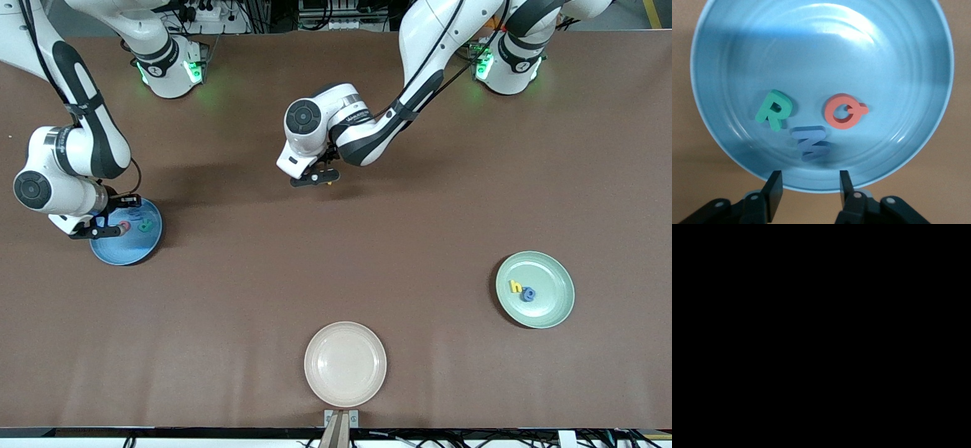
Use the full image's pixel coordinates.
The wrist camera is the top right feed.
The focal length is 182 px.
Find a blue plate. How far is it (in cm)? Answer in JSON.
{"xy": [728, 47], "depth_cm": 13.5}
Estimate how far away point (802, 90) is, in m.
0.158
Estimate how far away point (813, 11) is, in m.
0.133
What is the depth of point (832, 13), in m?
0.134
